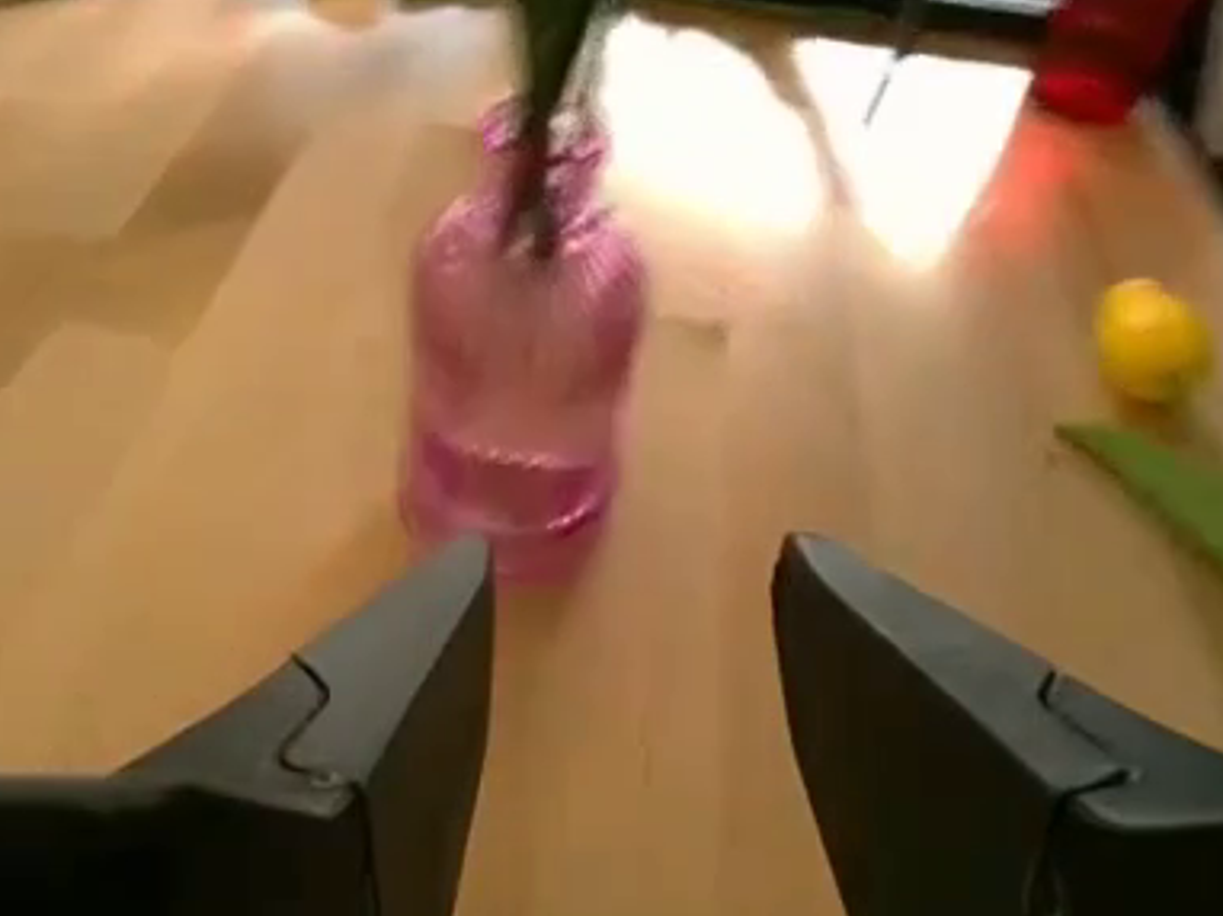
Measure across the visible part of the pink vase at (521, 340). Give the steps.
Real size ≈ 5.6 cm
Edges: (413, 335), (633, 347)
Size in pixels = √((633 − 413)² + (347 − 335)²) = 220 px
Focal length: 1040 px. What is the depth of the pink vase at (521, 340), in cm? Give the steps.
Distance = focal length × real size / size in pixels = 1040 × 5.6 / 220 = 26.5 cm
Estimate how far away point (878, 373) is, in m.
0.38
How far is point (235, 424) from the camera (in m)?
0.34
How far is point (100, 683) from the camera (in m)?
0.27
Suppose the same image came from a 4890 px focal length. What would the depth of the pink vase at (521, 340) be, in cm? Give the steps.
Distance = focal length × real size / size in pixels = 4890 × 5.6 / 220 = 124.5 cm
